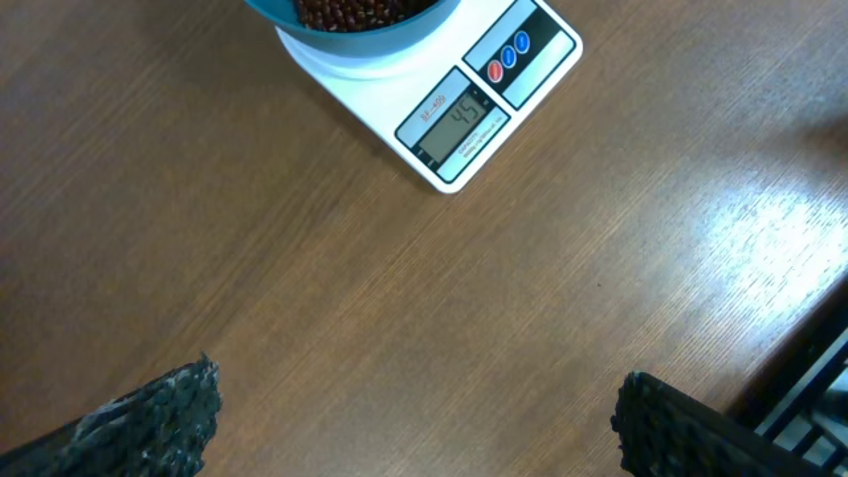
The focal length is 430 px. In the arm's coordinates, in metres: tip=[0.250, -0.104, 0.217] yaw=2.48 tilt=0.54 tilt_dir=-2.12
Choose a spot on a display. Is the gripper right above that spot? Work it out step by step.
Display: at (467, 113)
Going straight down, the gripper lands at: (444, 309)
Offset right in the image ≈ 0.016 m
Offset up in the image ≈ 0.143 m
Image right, in the arm's axes = (cos(yaw), sin(yaw)) = (cos(2.48), sin(2.48)) = (-0.789, 0.614)
Image up, in the arm's axes = (-sin(yaw), cos(yaw)) = (-0.614, -0.789)
Move = offset right · image right + offset up · image up = 0.016 · (-0.789, 0.614) + 0.143 · (-0.614, -0.789) = (-0.100, -0.103) m
Target = tip + move = (0.250, -0.104) + (-0.100, -0.103) = (0.150, -0.207) m
Length of the move = √((-0.100)² + (-0.103)²) = 0.144 m
Lined up (within 0.02 m)? 0.144 ≥ 0.02, so no
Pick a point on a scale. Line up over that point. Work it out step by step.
Scale: at (445, 94)
Going straight down, the gripper lands at: (444, 309)
Offset right in the image ≈ 0.001 m
Offset up in the image ≈ 0.155 m
Image right, in the arm's axes = (cos(yaw), sin(yaw)) = (cos(2.48), sin(2.48)) = (-0.789, 0.614)
Image up, in the arm's axes = (-sin(yaw), cos(yaw)) = (-0.614, -0.789)
Move = offset right · image right + offset up · image up = 0.001 · (-0.789, 0.614) + 0.155 · (-0.614, -0.789) = (-0.096, -0.122) m
Target = tip + move = (0.250, -0.104) + (-0.096, -0.122) = (0.154, -0.226) m
Length of the move = √((-0.096)² + (-0.122)²) = 0.155 m
Lined up to begin with (within 0.02 m)? 0.155 ≥ 0.02, so no
